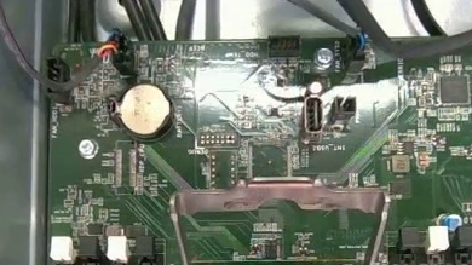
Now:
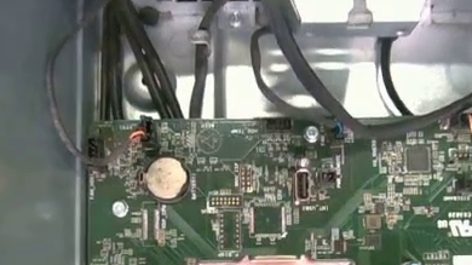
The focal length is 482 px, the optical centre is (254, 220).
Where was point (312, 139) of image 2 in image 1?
[325, 64]
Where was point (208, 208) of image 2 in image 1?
[197, 148]
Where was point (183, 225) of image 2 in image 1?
[165, 169]
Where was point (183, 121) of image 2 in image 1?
[166, 43]
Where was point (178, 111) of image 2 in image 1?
[161, 35]
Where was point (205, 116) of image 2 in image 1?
[193, 40]
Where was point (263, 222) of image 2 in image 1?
[264, 164]
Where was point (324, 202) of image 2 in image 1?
[340, 141]
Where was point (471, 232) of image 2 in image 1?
out of view
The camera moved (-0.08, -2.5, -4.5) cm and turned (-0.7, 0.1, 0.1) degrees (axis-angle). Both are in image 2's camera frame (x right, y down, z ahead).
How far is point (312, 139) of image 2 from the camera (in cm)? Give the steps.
Same point in image 1: (325, 64)
Lens distortion: small
With the camera's turn undone = (325, 64) rotated by (0.7, -0.1, -0.1) degrees = (324, 57)
Disparity in y = 57 − 139 = -82 px
Pixels from centre = 57 − 220 = -163 px
Depth = (focal length × move down − pixels from centre × move ahead) ÷ disparity = (482 × (-2.5) − (-163) × (-4.5)) ÷ (-82) = (-1205 − 733.5) ÷ (-82) = -1938.5 ÷ (-82) = 23.6 cm
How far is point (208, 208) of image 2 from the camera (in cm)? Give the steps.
Same point in image 1: (197, 148)
Lens distortion: small
With the camera's turn undone = (197, 148) rotated by (0.7, -0.1, -0.1) degrees = (196, 142)
Disparity in y = 142 − 208 = -66 px
Pixels from centre = 142 − 220 = -78 px
Depth = (focal length × move down − pixels from centre × move ahead) ÷ disparity = (482 × (-2.5) − (-78) × (-4.5)) ÷ (-66) = (-1205 − 351) ÷ (-66) = -1556 ÷ (-66) = 23.6 cm
